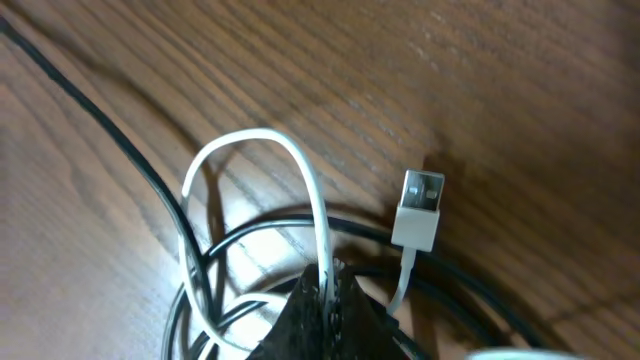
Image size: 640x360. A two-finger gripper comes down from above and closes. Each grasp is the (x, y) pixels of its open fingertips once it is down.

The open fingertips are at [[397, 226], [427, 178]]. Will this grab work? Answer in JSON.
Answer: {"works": false, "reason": "too_narrow"}

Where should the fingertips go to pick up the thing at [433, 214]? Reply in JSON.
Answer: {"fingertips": [[366, 193], [469, 219]]}

